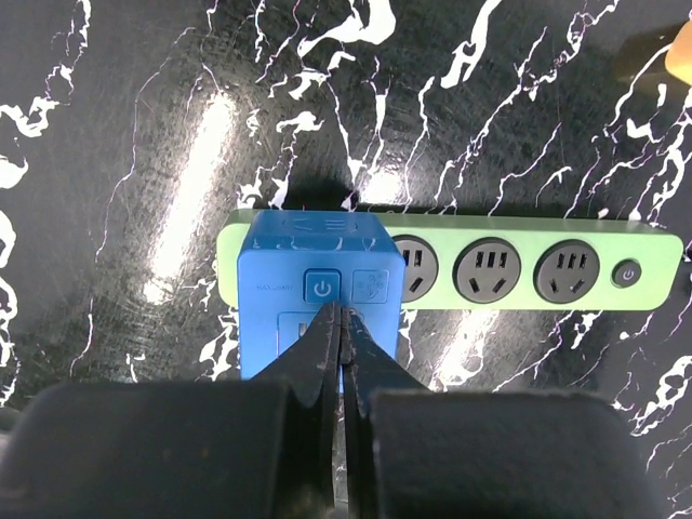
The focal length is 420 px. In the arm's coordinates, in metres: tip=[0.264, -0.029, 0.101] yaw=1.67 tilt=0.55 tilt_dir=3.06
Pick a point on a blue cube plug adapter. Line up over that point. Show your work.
Blue cube plug adapter: pixel (304, 260)
Where the gripper would land: (326, 244)
Gap right in the image ~ -0.012 m
Gap up in the image ~ 0.020 m, ignoring height (the point only appears below the landing spot because of the viewpoint)
Image right, in the arm's axes = (cos(yaw), sin(yaw)) = (cos(1.67), sin(1.67)) = (-0.099, 0.995)
Image up, in the arm's axes = (-sin(yaw), cos(yaw)) = (-0.995, -0.099)
Move = gap right * image right + gap up * image up = -0.012 * (-0.099, 0.995) + 0.020 * (-0.995, -0.099) = (-0.019, -0.014) m
Goal = tip + move = (0.264, -0.029) + (-0.019, -0.014) = (0.245, -0.043) m
Distance to move = sqrt((-0.019)**2 + (-0.014)**2) = 0.024 m
Lined up to begin with (within 0.02 m)? 0.024 >= 0.02, so no
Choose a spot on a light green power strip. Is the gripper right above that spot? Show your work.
Light green power strip: pixel (652, 248)
Where the gripper would land: (326, 244)
Gap right in the image ~ 0.174 m
Gap up in the image ~ 0.005 m
Image right, in the arm's axes = (cos(yaw), sin(yaw)) = (cos(1.67), sin(1.67)) = (-0.099, 0.995)
Image up, in the arm's axes = (-sin(yaw), cos(yaw)) = (-0.995, -0.099)
Move = gap right * image right + gap up * image up = 0.174 * (-0.099, 0.995) + 0.005 * (-0.995, -0.099) = (-0.022, 0.173) m
Goal = tip + move = (0.264, -0.029) + (-0.022, 0.173) = (0.242, 0.144) m
Distance to move = sqrt((-0.022)**2 + 0.173**2) = 0.174 m
Lined up (within 0.02 m)? 0.174 >= 0.02, so no
